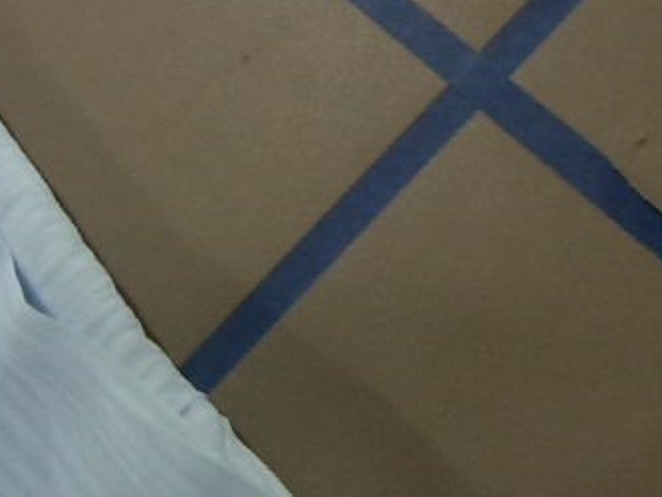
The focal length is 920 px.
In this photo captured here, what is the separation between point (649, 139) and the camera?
0.194 m

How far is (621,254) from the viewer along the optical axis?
19.1cm

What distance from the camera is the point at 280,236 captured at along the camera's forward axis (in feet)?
0.717

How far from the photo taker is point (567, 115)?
20.2 cm

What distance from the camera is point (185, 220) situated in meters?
0.229

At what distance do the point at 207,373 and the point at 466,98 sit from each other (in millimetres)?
88

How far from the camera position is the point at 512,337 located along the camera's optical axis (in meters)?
0.194

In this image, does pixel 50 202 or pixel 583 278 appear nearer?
pixel 583 278

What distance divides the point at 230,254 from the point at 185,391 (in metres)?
0.034

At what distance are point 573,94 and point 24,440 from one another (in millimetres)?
150

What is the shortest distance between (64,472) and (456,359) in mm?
94

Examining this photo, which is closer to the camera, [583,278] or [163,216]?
[583,278]

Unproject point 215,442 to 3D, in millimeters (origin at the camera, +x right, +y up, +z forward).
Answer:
(-25, -43, 205)

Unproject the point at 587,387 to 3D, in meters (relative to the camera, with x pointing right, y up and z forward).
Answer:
(0.052, -0.028, 0.187)

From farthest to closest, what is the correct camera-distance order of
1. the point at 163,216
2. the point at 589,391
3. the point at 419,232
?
the point at 163,216
the point at 419,232
the point at 589,391

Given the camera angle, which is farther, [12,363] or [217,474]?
[12,363]

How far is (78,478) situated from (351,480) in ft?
0.211

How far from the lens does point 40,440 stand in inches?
8.63

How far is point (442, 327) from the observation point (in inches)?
7.87

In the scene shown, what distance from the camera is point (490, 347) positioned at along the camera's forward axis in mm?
195

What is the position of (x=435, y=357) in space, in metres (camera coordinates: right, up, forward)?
(0.023, -0.024, 0.199)

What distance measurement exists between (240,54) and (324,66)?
0.024 meters

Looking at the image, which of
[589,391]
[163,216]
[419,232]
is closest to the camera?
[589,391]
